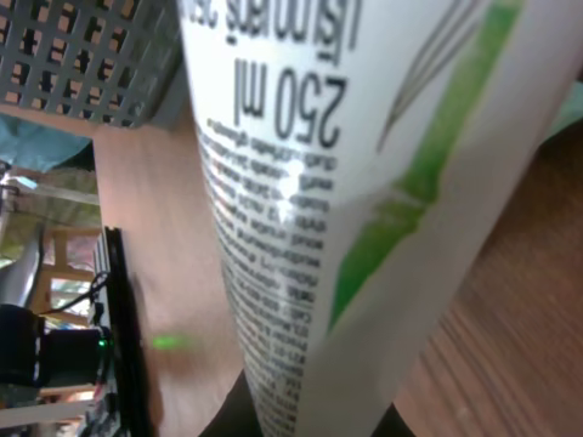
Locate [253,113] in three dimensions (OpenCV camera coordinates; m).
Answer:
(-0.004, -0.012, 0.044)

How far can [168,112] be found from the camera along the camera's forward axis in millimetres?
505

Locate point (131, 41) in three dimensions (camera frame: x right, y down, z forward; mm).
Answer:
(-168, -187, 420)

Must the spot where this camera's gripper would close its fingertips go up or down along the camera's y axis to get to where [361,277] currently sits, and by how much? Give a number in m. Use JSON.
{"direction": "up", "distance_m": 0.027}

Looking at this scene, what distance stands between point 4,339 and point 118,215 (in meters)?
0.259

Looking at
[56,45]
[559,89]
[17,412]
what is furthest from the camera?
[17,412]

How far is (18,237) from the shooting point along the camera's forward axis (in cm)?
191.7

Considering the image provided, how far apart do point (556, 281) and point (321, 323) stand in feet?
0.510

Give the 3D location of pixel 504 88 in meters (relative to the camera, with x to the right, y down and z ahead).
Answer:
(0.022, -0.013, 0.040)

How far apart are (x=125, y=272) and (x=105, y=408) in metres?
0.183

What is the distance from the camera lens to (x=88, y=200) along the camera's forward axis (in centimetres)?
214.9

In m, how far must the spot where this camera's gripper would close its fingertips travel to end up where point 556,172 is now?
0.148

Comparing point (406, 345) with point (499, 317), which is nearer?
point (406, 345)

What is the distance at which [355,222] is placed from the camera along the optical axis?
0.152ft

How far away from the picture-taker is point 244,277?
0.055 meters

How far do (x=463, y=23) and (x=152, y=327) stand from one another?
47.7cm

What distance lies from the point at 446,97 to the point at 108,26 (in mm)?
445

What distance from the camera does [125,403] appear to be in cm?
42.9

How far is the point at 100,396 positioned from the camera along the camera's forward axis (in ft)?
1.485

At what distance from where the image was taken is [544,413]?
0.158 m

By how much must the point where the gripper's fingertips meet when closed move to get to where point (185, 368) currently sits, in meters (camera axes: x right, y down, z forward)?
(-0.106, 0.111, 0.290)

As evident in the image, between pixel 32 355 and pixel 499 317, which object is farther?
pixel 32 355

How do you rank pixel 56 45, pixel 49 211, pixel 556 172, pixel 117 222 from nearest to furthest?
1. pixel 556 172
2. pixel 56 45
3. pixel 117 222
4. pixel 49 211

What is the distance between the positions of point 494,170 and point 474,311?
0.164m

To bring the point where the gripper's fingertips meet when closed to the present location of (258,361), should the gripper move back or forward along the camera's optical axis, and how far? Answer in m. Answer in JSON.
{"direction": "back", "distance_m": 0.035}

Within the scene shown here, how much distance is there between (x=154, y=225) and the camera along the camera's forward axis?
1.652ft

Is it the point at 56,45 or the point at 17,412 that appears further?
the point at 17,412
